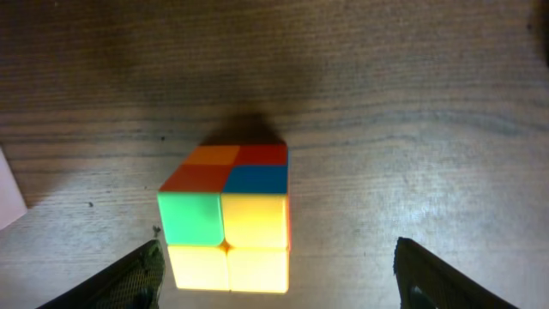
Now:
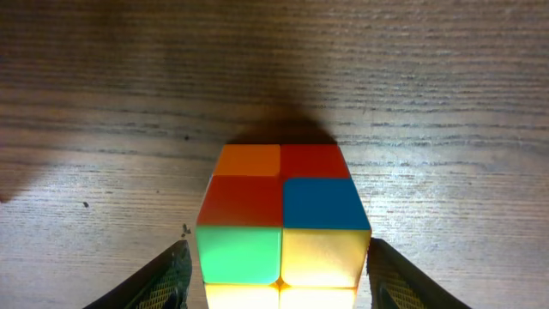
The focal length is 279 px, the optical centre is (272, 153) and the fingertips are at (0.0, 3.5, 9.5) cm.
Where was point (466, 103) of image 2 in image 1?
[380, 84]
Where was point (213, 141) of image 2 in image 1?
[183, 139]
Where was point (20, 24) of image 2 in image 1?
[39, 63]
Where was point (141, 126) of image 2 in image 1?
[128, 132]
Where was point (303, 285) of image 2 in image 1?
[244, 246]
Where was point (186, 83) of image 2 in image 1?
[157, 94]
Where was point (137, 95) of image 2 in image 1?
[123, 107]
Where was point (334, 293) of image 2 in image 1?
[271, 253]
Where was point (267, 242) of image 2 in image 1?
[210, 205]
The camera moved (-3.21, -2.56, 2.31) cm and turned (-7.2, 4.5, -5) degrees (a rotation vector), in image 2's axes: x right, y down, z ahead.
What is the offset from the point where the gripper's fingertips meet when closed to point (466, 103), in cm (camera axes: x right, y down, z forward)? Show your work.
Match in image 1: (380, 84)
Lens distortion: small
Corrected for the turn = (380, 84) rotated by (7.2, -4.5, 5) degrees = (366, 57)
Shift in x = 366 - 466 = -100 px
Pixels from centre = 366 - 272 = 94 px
Depth = (focal length * move right - pixels from centre * move ahead) / shift = (279 * (-3.21) - 94 * 2.31) / (-100) = (-895.59 - 217.14) / (-100) = -1112.73 / (-100) = 11.1 cm
Right of the camera = (x - centre x) * depth / focal length = (466 - 272) * 11.1 / 279 = 7.7 cm
Down from the camera = (y - centre y) * depth / focal length = (103 - 153) * 11.1 / 279 = -2.0 cm
Offset = (right, down, depth) - fingertips = (7.7, -2.0, 11.1) - (0.0, 3.5, 9.5) = (7.7, -5.5, 1.6) cm
If I closed now, would that point be between the fingertips? no
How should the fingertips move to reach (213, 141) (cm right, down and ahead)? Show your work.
Match in image 1: (183, 139)
Lens distortion: small
Corrected for the turn = (183, 139) rotated by (7.2, -4.5, 5) degrees = (160, 93)
Shift in x = 160 - 213 = -53 px
Pixels from centre = 160 - 272 = -112 px
Depth = (focal length * move right - pixels from centre * move ahead) / shift = (279 * (-3.21) - (-112) * 2.31) / (-53) = (-895.59 - (-258.72)) / (-53) = -636.87 / (-53) = 12.0 cm
Right of the camera = (x - centre x) * depth / focal length = (213 - 272) * 12.0 / 279 = -2.5 cm
Down from the camera = (y - centre y) * depth / focal length = (141 - 153) * 12.0 / 279 = -0.5 cm
Offset = (right, down, depth) - fingertips = (-2.5, -0.5, 12.0) - (0.0, 3.5, 9.5) = (-2.5, -4.0, 2.5) cm
If I closed now, would that point be between the fingertips? no
